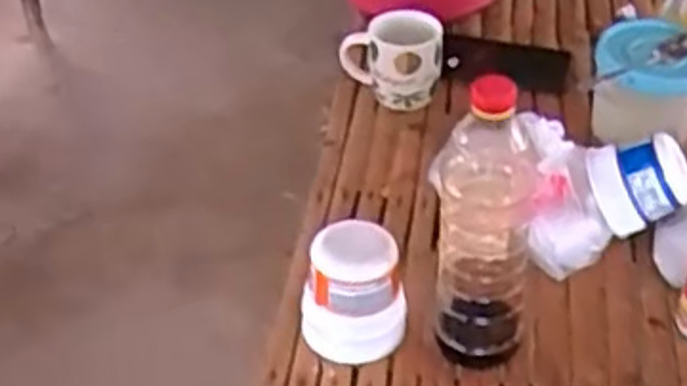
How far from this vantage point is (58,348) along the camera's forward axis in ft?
7.078

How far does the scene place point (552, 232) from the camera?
1026 millimetres

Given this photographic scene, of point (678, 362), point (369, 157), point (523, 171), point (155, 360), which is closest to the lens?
point (523, 171)

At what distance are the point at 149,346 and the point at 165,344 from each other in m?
0.031

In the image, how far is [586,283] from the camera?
1.024 metres

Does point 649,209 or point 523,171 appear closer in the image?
point 523,171

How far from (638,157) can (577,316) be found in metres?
0.162

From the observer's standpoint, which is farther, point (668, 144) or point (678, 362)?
point (668, 144)

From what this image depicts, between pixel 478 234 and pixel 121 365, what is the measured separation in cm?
139.2

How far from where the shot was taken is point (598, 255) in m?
1.038

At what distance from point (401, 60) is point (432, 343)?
0.389 m

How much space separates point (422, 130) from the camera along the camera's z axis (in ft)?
4.143

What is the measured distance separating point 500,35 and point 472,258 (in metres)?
0.596

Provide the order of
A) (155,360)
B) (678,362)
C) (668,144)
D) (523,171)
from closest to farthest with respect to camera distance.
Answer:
(523,171)
(678,362)
(668,144)
(155,360)

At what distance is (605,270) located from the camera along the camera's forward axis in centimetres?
103.9

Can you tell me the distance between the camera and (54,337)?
2169mm

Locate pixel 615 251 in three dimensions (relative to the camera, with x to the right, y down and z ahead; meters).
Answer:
(0.268, 0.057, 1.047)

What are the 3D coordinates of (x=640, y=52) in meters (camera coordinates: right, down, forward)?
(0.315, -0.149, 1.135)

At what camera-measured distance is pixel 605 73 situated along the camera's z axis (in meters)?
1.121

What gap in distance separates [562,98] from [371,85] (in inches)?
9.02

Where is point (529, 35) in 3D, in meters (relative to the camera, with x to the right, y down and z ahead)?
(0.253, -0.214, 1.454)

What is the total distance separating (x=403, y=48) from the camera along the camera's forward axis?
121.7 centimetres
